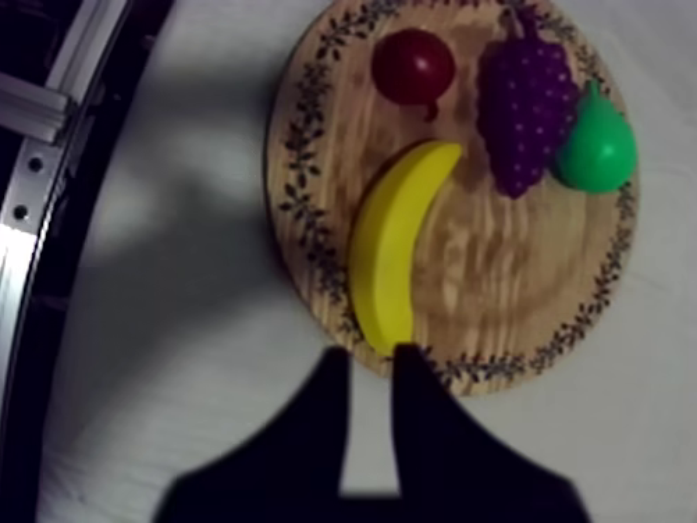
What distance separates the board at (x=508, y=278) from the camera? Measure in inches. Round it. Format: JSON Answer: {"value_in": 15}
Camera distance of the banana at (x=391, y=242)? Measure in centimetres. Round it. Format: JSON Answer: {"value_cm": 30}
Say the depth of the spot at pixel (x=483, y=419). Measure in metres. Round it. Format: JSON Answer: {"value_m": 0.38}
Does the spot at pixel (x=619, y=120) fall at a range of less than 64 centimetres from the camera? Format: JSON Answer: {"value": true}
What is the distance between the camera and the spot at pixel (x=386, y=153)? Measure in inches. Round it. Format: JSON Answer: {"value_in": 13}
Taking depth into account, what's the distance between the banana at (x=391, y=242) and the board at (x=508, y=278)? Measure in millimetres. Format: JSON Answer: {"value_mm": 117}
